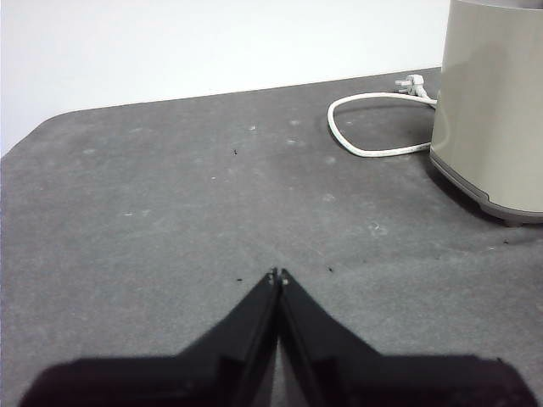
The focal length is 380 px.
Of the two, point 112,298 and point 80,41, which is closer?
point 112,298

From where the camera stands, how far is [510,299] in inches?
10.57

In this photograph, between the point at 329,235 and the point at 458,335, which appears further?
the point at 329,235

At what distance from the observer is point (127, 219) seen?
1.310ft

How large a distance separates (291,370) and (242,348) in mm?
24

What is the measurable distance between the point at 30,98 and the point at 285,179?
0.56 meters

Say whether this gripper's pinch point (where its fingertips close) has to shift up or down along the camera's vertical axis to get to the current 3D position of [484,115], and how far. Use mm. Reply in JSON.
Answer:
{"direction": "up", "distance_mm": 97}

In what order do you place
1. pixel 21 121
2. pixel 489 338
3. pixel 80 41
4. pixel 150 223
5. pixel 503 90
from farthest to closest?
1. pixel 21 121
2. pixel 80 41
3. pixel 150 223
4. pixel 503 90
5. pixel 489 338

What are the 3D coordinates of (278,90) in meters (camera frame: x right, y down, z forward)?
(0.002, -0.219, 0.742)

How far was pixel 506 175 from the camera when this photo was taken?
1.004 feet

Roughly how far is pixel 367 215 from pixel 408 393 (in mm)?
322

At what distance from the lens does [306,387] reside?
0.08 m

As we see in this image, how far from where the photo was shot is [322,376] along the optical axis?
0.213 ft

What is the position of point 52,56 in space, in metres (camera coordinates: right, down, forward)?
(-0.395, -0.259, 0.677)

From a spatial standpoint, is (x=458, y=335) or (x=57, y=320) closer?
(x=458, y=335)

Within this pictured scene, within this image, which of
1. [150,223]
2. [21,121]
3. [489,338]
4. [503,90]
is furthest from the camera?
[21,121]

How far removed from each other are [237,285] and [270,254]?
42mm

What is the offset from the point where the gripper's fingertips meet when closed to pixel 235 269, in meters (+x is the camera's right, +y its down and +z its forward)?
(-0.035, 0.028, 0.187)

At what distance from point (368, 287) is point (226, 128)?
0.38 m

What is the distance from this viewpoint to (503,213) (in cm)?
32.2

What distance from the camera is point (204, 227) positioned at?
14.72 inches

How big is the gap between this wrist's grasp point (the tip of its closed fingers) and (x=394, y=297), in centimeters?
17.4

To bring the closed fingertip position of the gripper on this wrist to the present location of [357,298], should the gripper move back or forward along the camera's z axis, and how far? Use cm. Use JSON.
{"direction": "forward", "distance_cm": 14.8}

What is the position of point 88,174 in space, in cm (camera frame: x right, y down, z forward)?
(-24.3, -3.8, 49.7)

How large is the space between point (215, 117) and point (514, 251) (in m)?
0.48

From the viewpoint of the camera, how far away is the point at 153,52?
699 millimetres

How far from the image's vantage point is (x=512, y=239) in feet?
1.05
